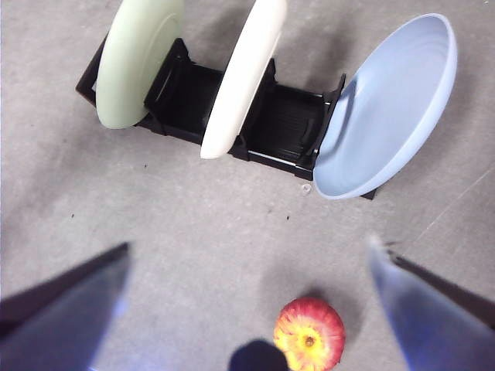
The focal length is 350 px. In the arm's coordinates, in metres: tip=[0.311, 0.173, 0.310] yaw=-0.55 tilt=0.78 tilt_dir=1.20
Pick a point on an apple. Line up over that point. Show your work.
Apple: at (310, 331)
Where the gripper would land: (293, 303)
Error right in the picture: about 0.021 m
Error up in the picture: about -0.028 m
Picture right, in the arm's axes = (cos(yaw), sin(yaw)) = (cos(-0.55), sin(-0.55)) = (0.853, -0.523)
Picture up, in the arm's axes = (-sin(yaw), cos(yaw)) = (0.523, 0.853)
Move = error right * picture right + error up * picture up = 0.021 * (0.853, -0.523) + (-0.028) * (0.523, 0.853) = (0.003, -0.035) m
Target = tip + move = (0.311, 0.173) + (0.003, -0.035) = (0.314, 0.138) m
Distance to move = sqrt(0.003^2 + (-0.035)^2) = 0.035 m
Lined up already (within 0.02 m)? 0.035 >= 0.02, so no
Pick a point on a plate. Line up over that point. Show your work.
Plate: at (389, 108)
Where the gripper would land: (293, 303)
Error right in the picture: about 0.102 m
Error up in the picture: about 0.163 m
Picture right, in the arm's axes = (cos(yaw), sin(yaw)) = (cos(-0.55), sin(-0.55)) = (0.853, -0.523)
Picture up, in the arm's axes = (-sin(yaw), cos(yaw)) = (0.523, 0.853)
Move = error right * picture right + error up * picture up = 0.102 * (0.853, -0.523) + 0.163 * (0.523, 0.853) = (0.172, 0.086) m
Target = tip + move = (0.311, 0.173) + (0.172, 0.086) = (0.483, 0.259) m
Distance to move = sqrt(0.172^2 + 0.086^2) = 0.192 m
Lined up already (within 0.02 m)? 0.192 >= 0.02, so no
